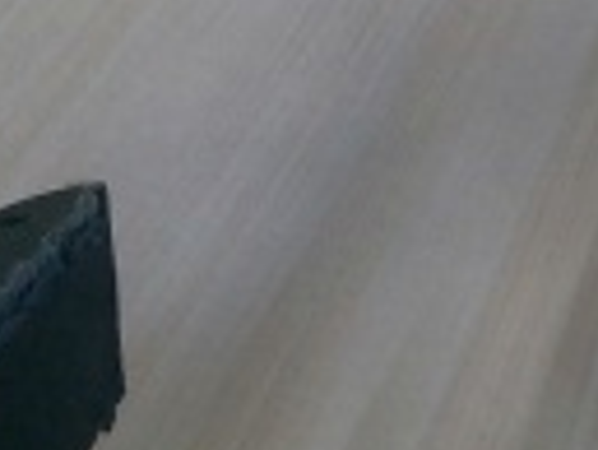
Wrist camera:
What's farther from the viewpoint: the point at <438, 447> or the point at <99, 62>?
=> The point at <99, 62> is the more distant one.
What's farther from the viewpoint: the point at <489, 243> or the point at <34, 243>?
=> The point at <489, 243> is the more distant one.
What's farther from the viewpoint: the point at <16, 67> or the point at <521, 308>?
=> The point at <16, 67> is the more distant one.
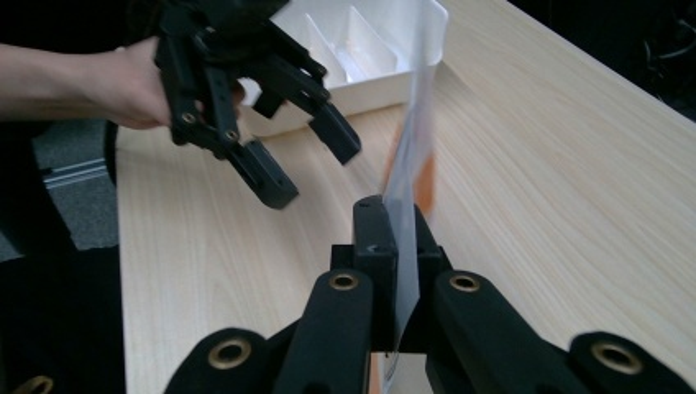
What's farther from the viewpoint: the point at <508, 32> or the point at <120, 202>?
=> The point at <508, 32> is the more distant one.
What's farther from the viewpoint: the point at <342, 271> or the point at <306, 240>?
=> The point at <306, 240> is the more distant one.
What's farther from the viewpoint: the point at <399, 342> or the point at <609, 297>?
=> The point at <609, 297> is the more distant one.
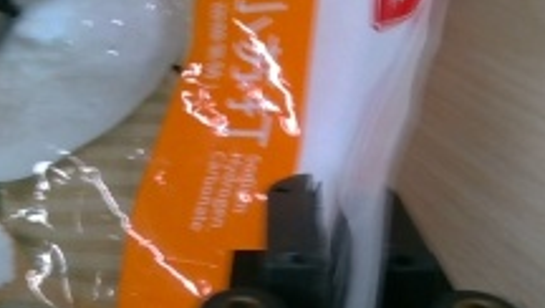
What's farther from the viewpoint: the point at <54, 205> or the point at <273, 276>?
=> The point at <54, 205> is the more distant one.
What's farther from the viewpoint: the point at <6, 177> or the point at <319, 107>?
=> The point at <6, 177> is the more distant one.
What's farther from the viewpoint: the point at <175, 21> or the point at <246, 122>?
=> The point at <175, 21> is the more distant one.
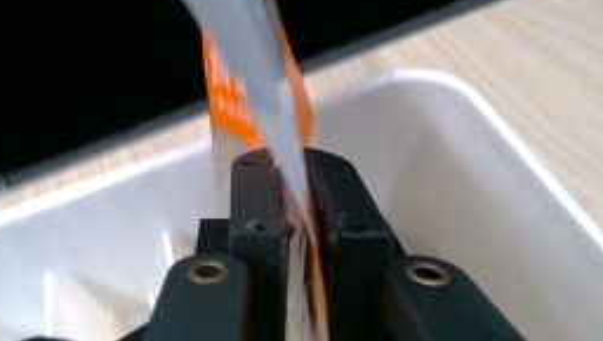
What's farther from the viewpoint: the point at <568, 41> or the point at <394, 182>?
=> The point at <568, 41> is the more distant one.
What's farther from the viewpoint: the point at <144, 170> or the point at <439, 271>?
=> The point at <144, 170> is the more distant one.
What's farther from the viewpoint: the point at <321, 161> or the point at <580, 8>?
=> The point at <580, 8> is the more distant one.
